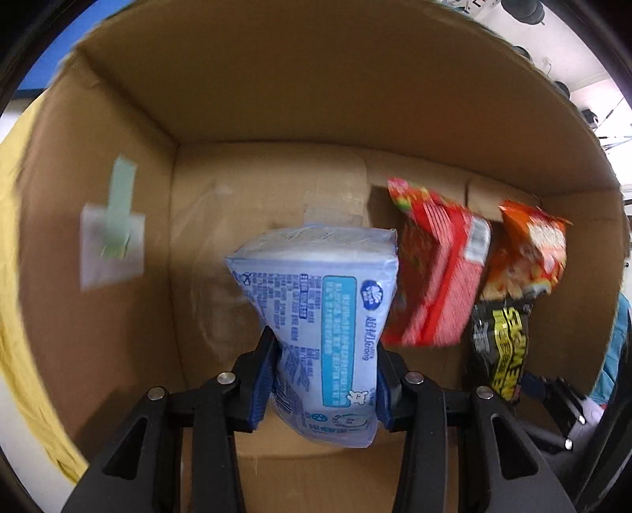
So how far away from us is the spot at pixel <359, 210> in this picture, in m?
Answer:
0.136 m.
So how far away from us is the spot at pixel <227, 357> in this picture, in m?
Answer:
0.135 m.
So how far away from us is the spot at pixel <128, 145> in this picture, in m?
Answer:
0.061 m.
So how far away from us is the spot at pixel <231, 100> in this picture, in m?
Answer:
0.075 m.
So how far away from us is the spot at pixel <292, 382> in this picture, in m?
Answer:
0.091 m.
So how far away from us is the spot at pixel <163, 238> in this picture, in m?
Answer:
0.105 m.
